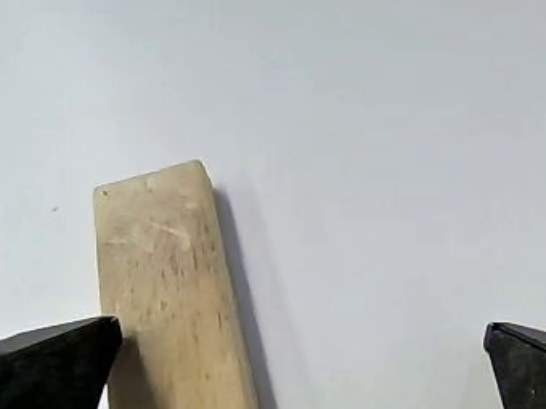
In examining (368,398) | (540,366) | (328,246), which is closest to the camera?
(540,366)

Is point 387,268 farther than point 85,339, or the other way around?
point 387,268

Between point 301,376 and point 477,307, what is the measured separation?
4.4 cm

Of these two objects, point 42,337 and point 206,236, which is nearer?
point 42,337

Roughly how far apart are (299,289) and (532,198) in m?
0.064

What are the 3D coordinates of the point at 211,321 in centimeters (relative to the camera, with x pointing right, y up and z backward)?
(-1.3, -2.5, -10.2)

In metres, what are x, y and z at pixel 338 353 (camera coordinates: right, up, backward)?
(0.015, -0.034, -0.106)

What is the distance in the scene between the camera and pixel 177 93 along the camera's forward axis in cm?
16.6

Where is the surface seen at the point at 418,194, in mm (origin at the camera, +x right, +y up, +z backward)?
(38, 2, -128)

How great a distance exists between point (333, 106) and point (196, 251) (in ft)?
0.214

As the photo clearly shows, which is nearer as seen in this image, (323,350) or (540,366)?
(540,366)

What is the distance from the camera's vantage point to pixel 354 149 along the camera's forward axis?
14.0cm

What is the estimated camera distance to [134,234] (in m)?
0.120

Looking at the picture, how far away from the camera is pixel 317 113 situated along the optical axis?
0.151 m

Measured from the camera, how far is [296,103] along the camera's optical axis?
0.507 ft

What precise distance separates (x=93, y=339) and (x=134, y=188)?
0.052 metres

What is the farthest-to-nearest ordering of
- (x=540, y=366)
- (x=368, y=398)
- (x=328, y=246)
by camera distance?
1. (x=328, y=246)
2. (x=368, y=398)
3. (x=540, y=366)

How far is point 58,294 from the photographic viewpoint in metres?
0.126

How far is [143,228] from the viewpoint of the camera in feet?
0.396

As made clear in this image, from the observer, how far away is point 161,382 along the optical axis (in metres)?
0.096

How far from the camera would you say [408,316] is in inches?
4.25

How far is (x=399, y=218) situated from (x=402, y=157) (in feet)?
0.066
